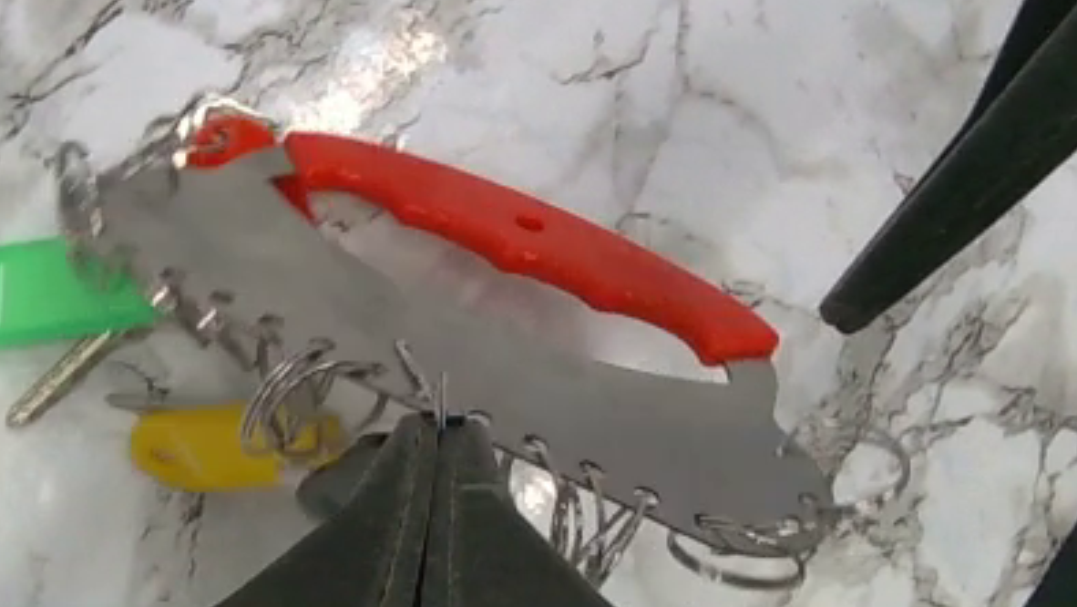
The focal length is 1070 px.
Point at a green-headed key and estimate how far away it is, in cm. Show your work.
Position in the image: (20, 299)
Edges: (35, 238), (52, 343)
Span in the image = √((52 − 35)² + (343 − 238)²) = 106 px
Physical span ≈ 2.2 cm
Depth = focal length × physical span ÷ span in the image = 1070 × 2.2 ÷ 106 = 22.2 cm
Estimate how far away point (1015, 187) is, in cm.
9.9
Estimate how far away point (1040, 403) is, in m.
0.317
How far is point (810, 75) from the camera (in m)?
0.307
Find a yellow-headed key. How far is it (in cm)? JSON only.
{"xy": [211, 444], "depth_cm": 21.8}
